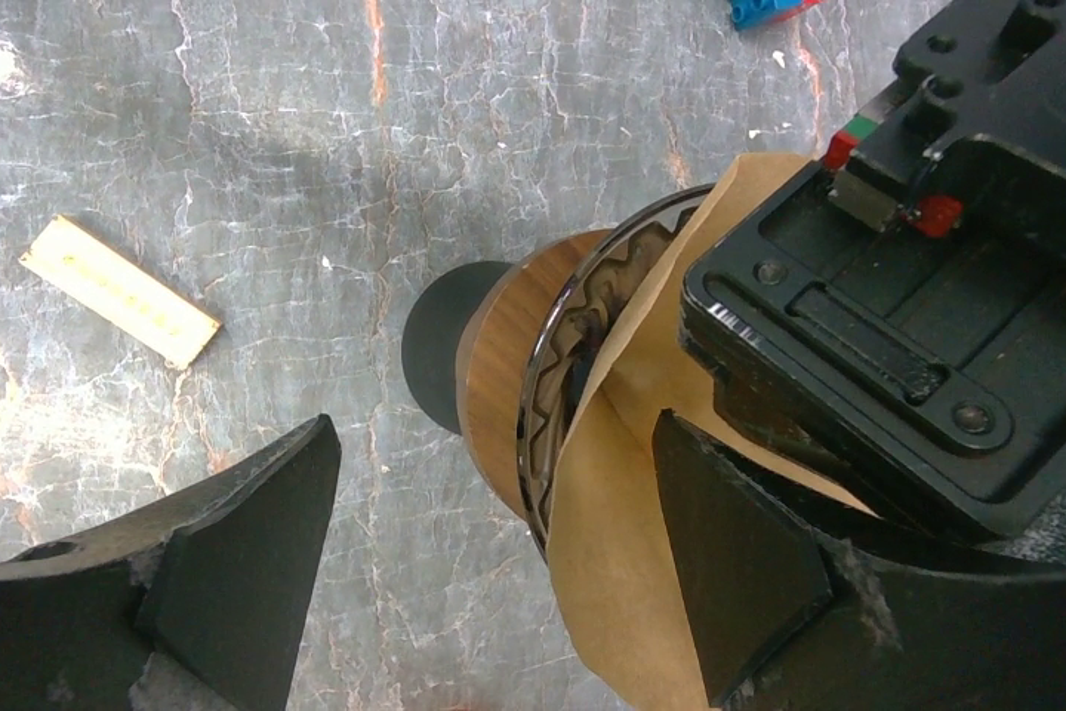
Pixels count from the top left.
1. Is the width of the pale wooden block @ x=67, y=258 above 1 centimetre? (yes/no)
yes
